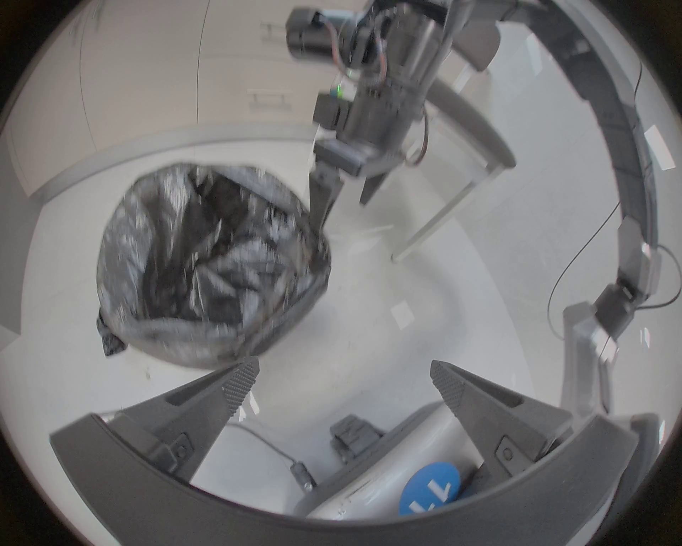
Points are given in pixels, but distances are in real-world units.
Compute the norm of the vector from the spot at pixel (x=212, y=327) to the spot at pixel (x=416, y=339).
540 millimetres

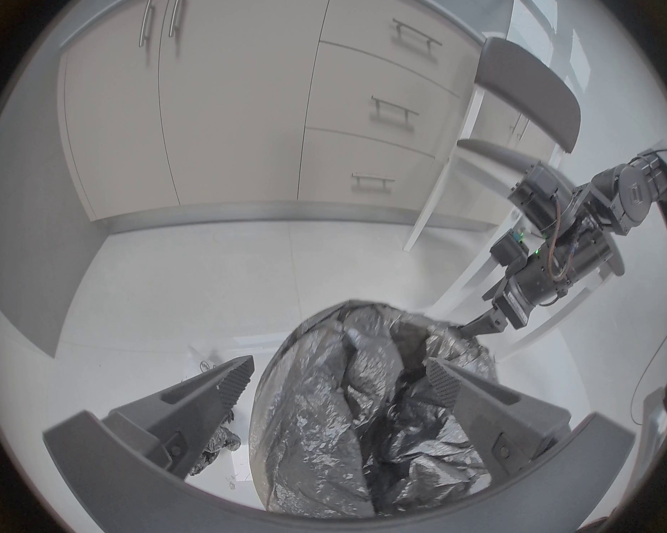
Compute the norm of the vector from the spot at pixel (x=299, y=415) to the spot at pixel (x=262, y=169).
553 millimetres

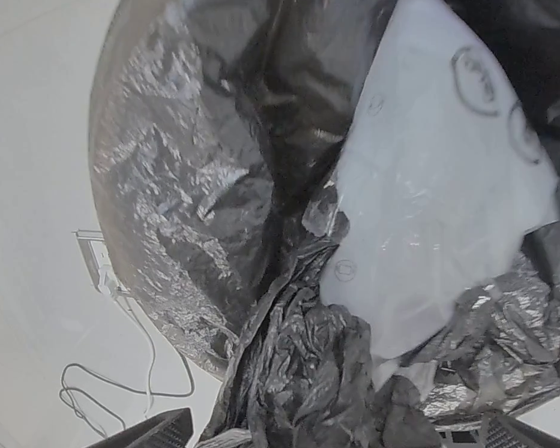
Compute the norm of the vector from the spot at pixel (x=542, y=266) to the spot at pixel (x=119, y=376).
775 millimetres

